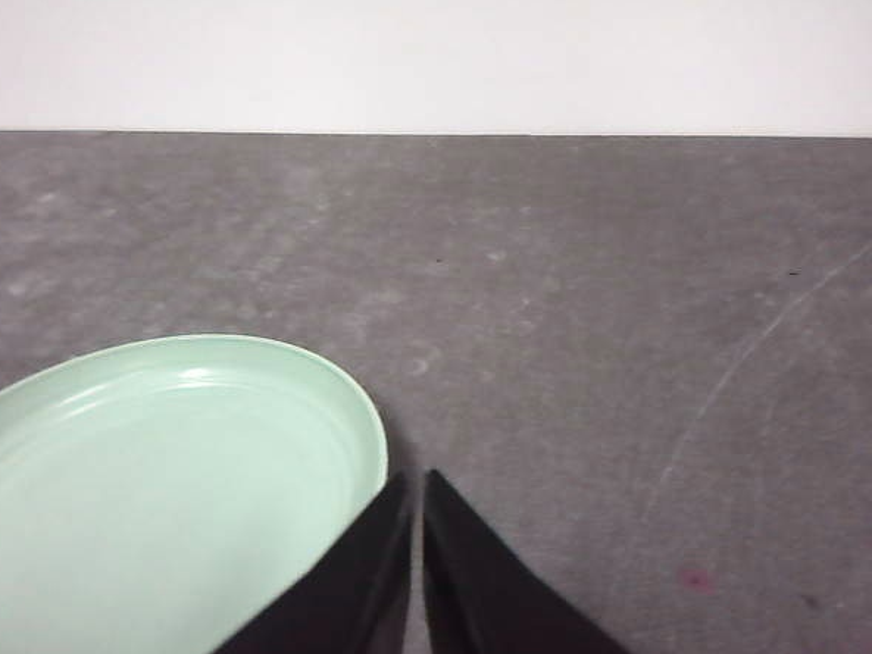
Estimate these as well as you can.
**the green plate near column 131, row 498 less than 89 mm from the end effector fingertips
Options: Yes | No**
No

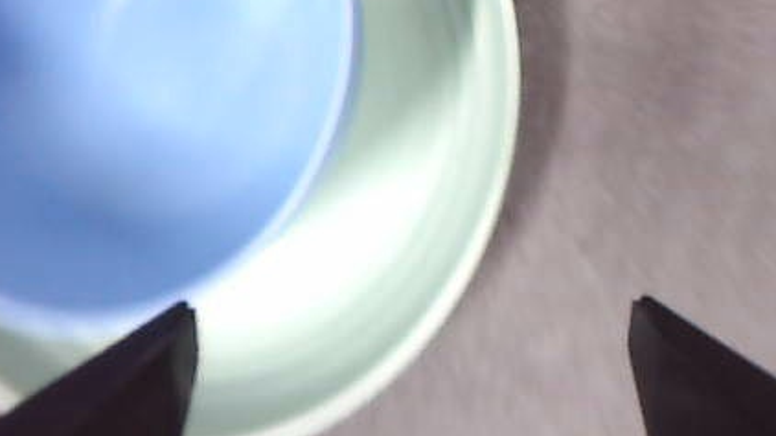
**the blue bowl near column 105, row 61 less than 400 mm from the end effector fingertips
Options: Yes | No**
Yes

